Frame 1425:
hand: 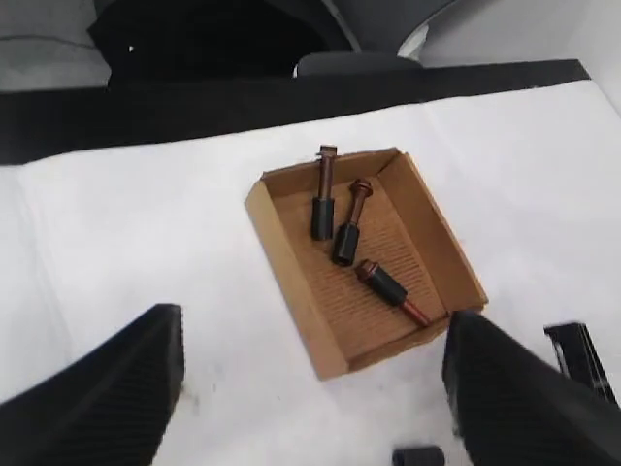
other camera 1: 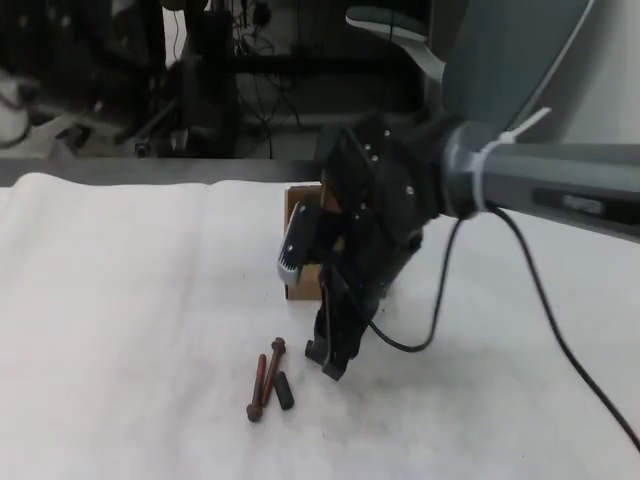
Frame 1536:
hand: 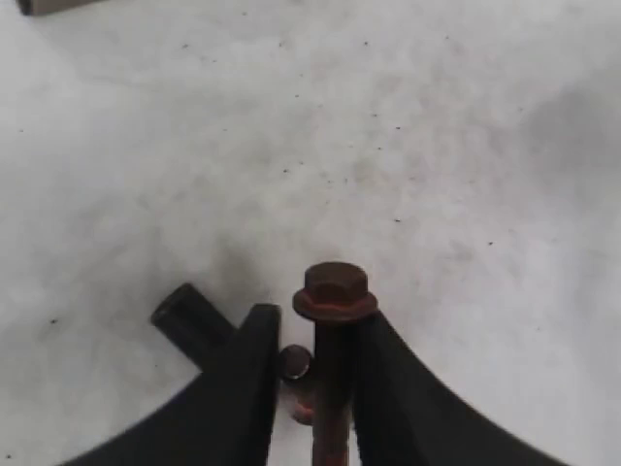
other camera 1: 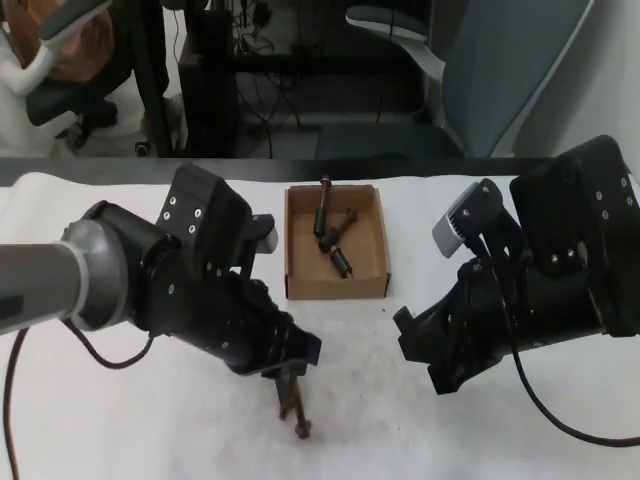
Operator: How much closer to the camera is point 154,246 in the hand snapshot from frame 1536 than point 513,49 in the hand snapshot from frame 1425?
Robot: 670mm
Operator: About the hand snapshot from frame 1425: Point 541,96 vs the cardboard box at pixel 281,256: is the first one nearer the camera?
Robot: No
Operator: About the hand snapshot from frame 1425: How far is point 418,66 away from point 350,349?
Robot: 405mm
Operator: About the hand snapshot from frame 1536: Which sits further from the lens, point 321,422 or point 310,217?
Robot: Point 310,217
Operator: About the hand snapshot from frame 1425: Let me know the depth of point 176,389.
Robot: 113mm
